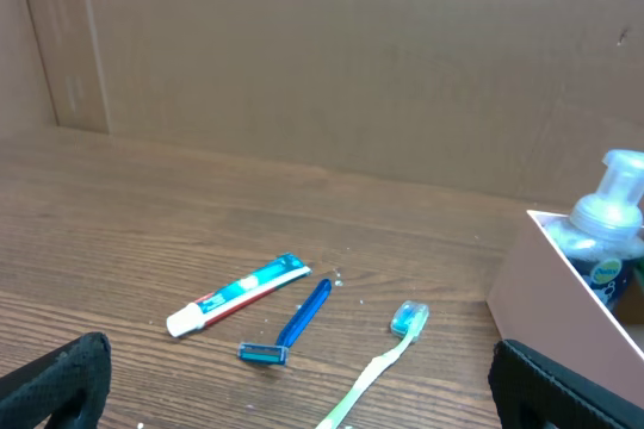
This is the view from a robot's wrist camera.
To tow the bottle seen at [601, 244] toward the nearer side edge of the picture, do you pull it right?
Yes.
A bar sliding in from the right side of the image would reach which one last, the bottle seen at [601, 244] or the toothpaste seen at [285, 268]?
The toothpaste.
